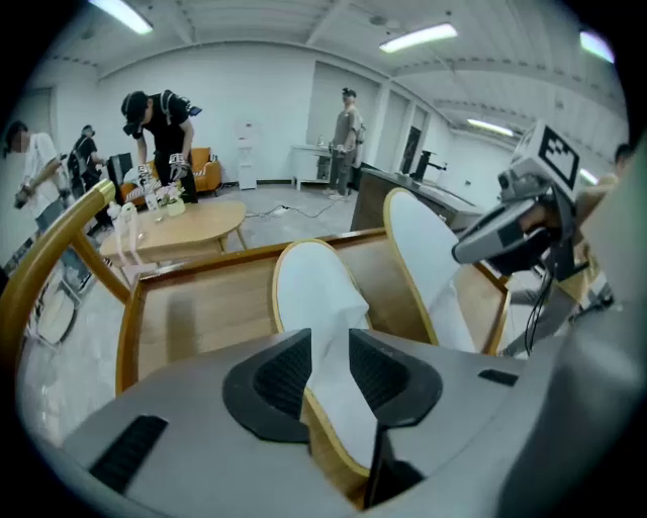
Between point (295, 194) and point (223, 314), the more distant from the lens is point (295, 194).
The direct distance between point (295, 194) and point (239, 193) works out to 92.7 cm.
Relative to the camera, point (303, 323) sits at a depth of 15.3 cm.
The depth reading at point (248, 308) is 15.7 cm.
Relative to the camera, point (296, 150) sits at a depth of 239.6 cm.
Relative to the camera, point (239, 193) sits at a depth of 216.8 cm.
